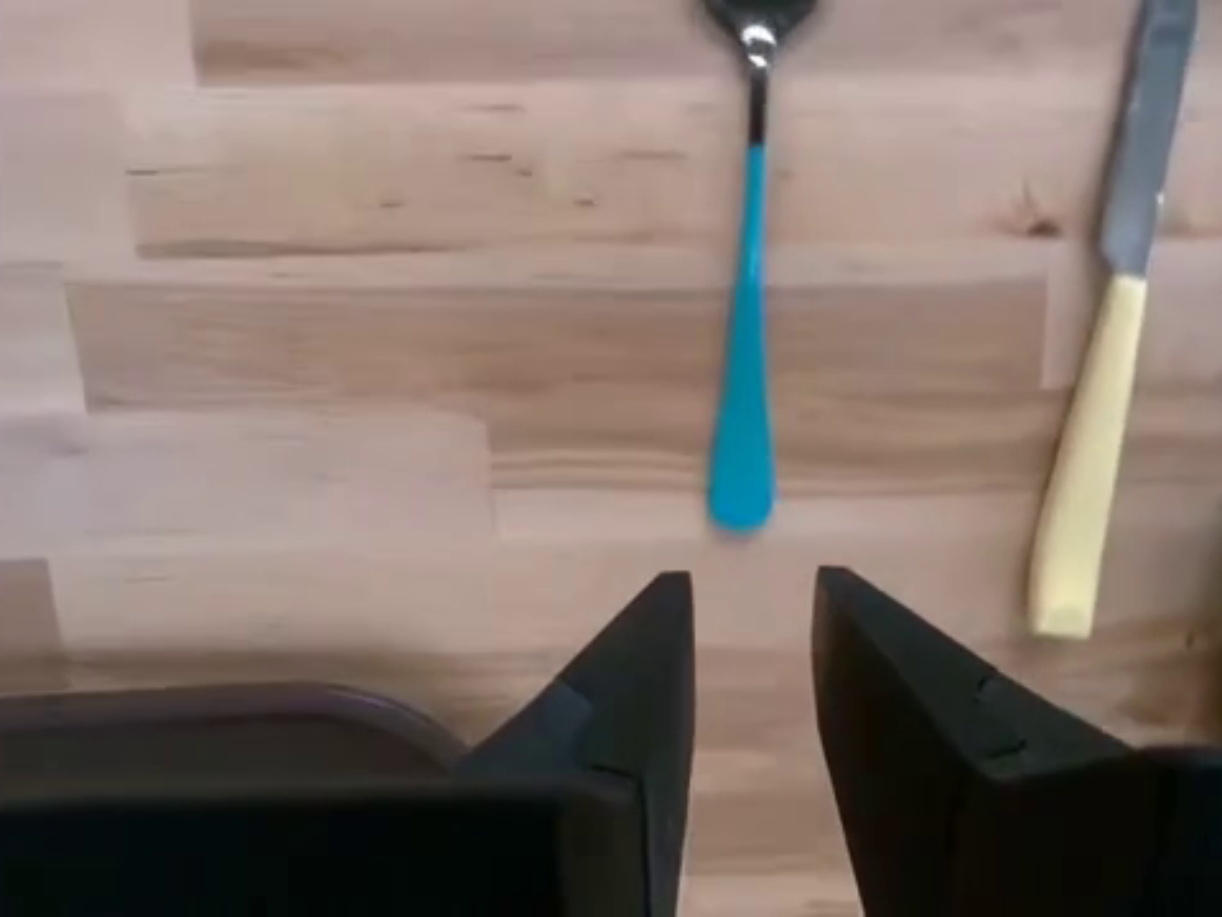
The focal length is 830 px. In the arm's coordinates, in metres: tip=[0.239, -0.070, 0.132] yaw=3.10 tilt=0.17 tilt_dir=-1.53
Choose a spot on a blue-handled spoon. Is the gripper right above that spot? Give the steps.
Blue-handled spoon: at (742, 306)
Going straight down, the gripper lands at: (717, 433)
Offset right in the picture ≈ 0.007 m
Offset up in the picture ≈ 0.038 m
Picture right, in the arm's axes = (cos(yaw), sin(yaw)) = (cos(3.10), sin(3.10)) = (-0.999, 0.042)
Picture up, in the arm's axes = (-sin(yaw), cos(yaw)) = (-0.042, -0.999)
Move = offset right × picture right + offset up × picture up = 0.007 × (-0.999, 0.042) + 0.038 × (-0.042, -0.999) = (-0.009, -0.038) m
New position = tip + move = (0.239, -0.070) + (-0.009, -0.038) = (0.230, -0.108) m
Length of the move = √((-0.009)² + (-0.038)²) = 0.039 m
Lined up (within 0.02 m)? 0.039 ≥ 0.02, so no
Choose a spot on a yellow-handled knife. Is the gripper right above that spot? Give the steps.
Yellow-handled knife: at (1095, 421)
Going straight down, the gripper lands at: (717, 433)
Offset right in the picture ≈ 0.115 m
Offset up in the picture ≈ 0.005 m
Picture right, in the arm's axes = (cos(yaw), sin(yaw)) = (cos(3.10), sin(3.10)) = (-0.999, 0.042)
Picture up, in the arm's axes = (-sin(yaw), cos(yaw)) = (-0.042, -0.999)
Move = offset right × picture right + offset up × picture up = 0.115 × (-0.999, 0.042) + 0.005 × (-0.042, -0.999) = (-0.115, 0.000) m
New position = tip + move = (0.239, -0.070) + (-0.115, 0.000) = (0.124, -0.070) m
Length of the move = √((-0.115)² + 0.000²) = 0.115 m
Lined up (within 0.02 m)? 0.115 ≥ 0.02, so no
